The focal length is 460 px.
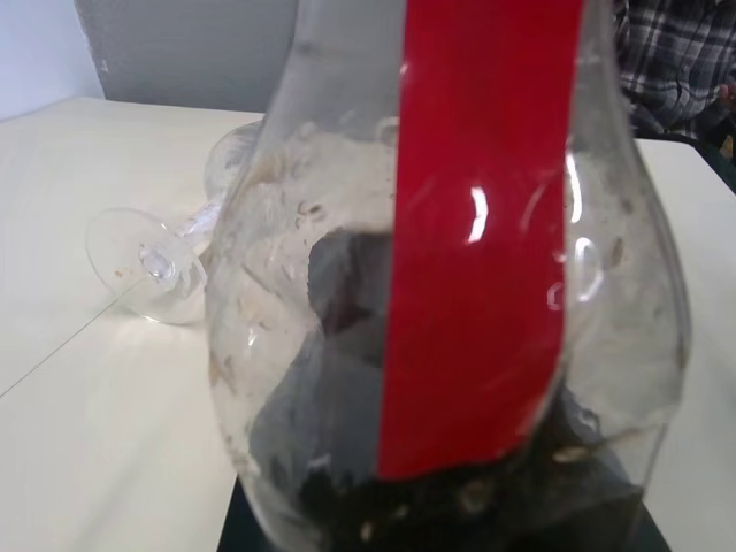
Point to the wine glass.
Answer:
[173,247]

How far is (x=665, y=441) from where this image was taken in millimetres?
176

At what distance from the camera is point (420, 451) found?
0.106m

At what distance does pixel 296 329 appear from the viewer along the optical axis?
0.143 meters

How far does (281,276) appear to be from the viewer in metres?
0.164

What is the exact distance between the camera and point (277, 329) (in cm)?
14.9

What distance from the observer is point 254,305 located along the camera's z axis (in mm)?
172

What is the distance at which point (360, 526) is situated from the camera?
87 millimetres

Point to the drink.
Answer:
[459,493]
